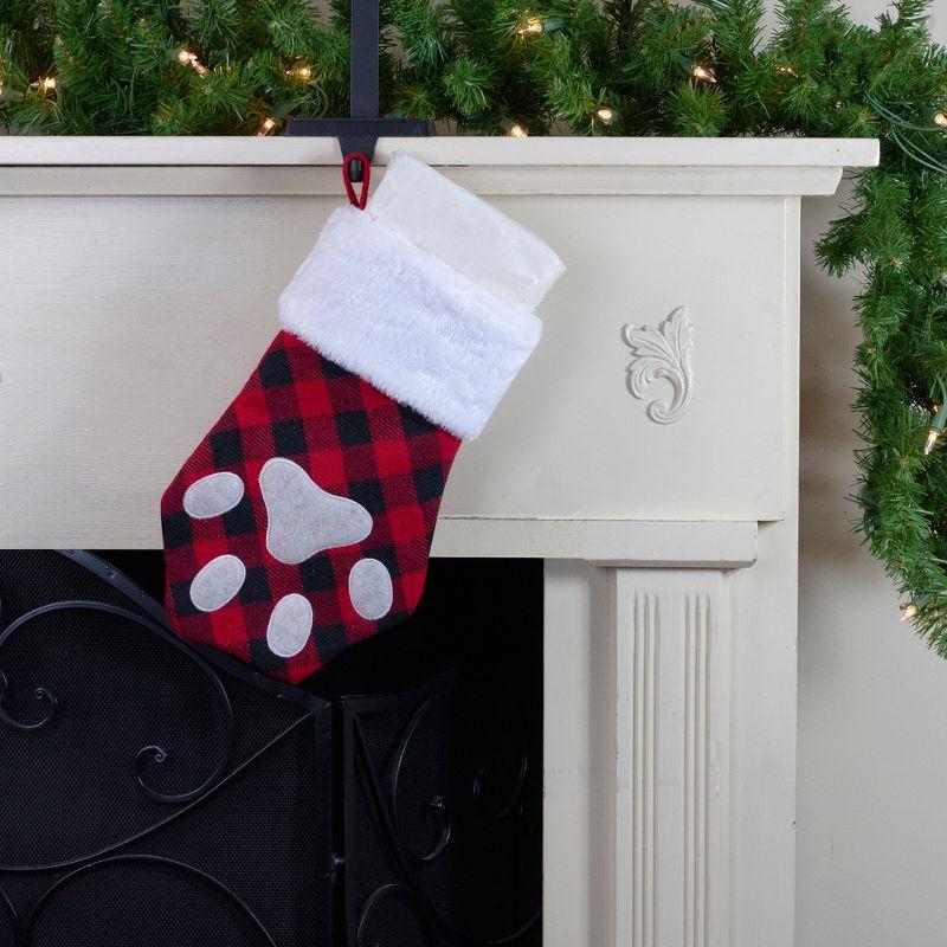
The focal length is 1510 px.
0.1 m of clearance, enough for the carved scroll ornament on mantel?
Yes.

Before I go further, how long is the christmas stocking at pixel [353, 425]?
Around 0.44 m long.

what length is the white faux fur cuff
Estimated 0.20 m.

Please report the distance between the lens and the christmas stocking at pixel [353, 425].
Somewhere near 1.30 m.

